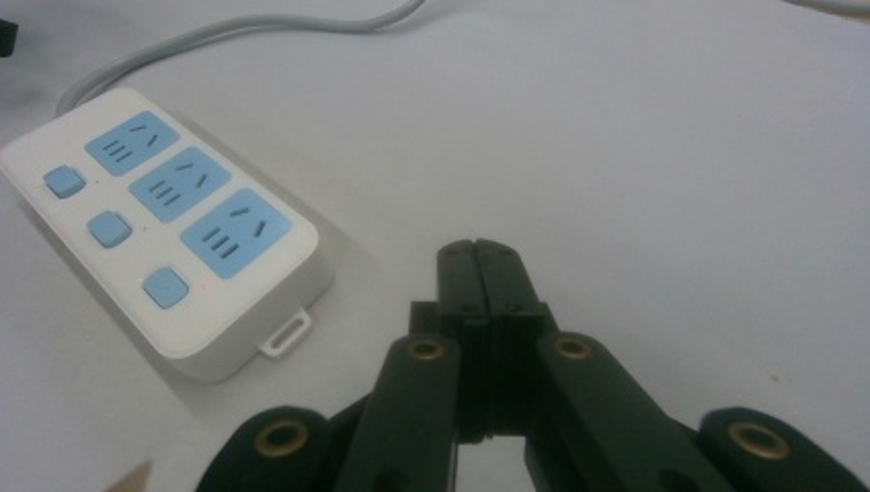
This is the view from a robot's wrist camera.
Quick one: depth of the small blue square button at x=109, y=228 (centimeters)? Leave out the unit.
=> 17.7
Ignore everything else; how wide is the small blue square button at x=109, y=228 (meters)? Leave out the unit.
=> 0.012
